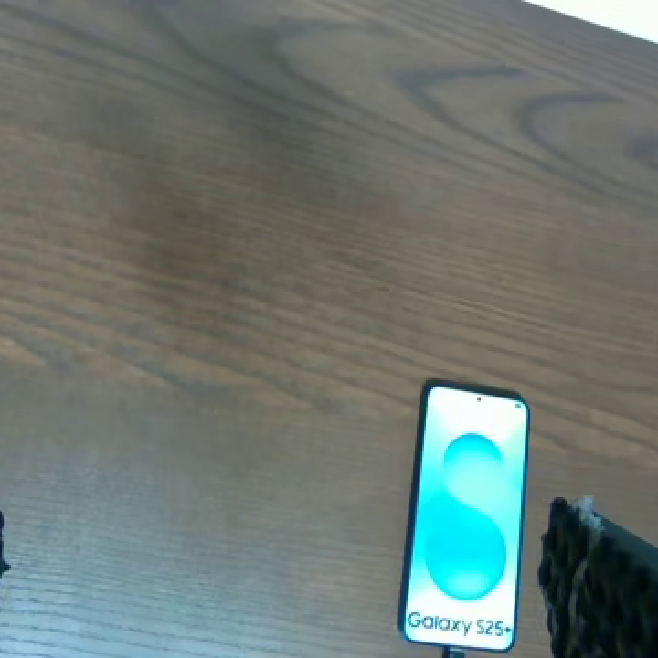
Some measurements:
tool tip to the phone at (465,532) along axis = 21 cm
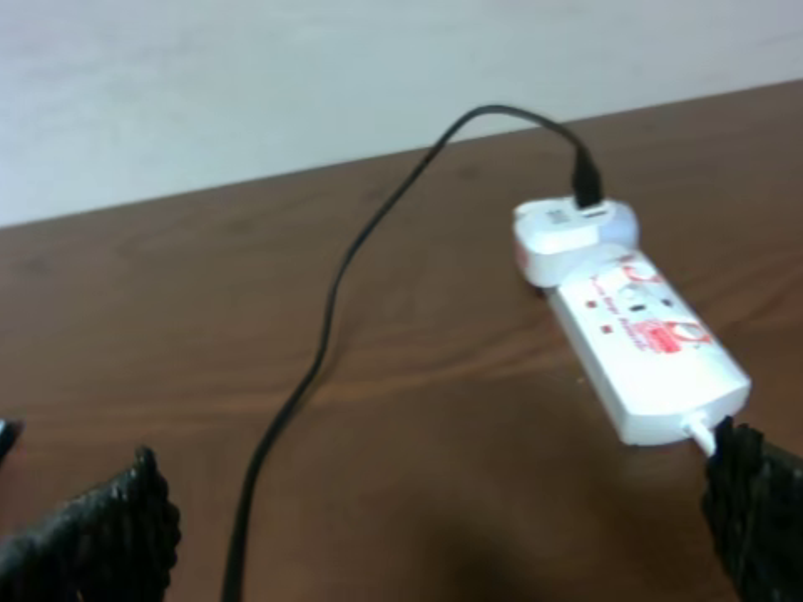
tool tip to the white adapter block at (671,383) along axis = 14 cm
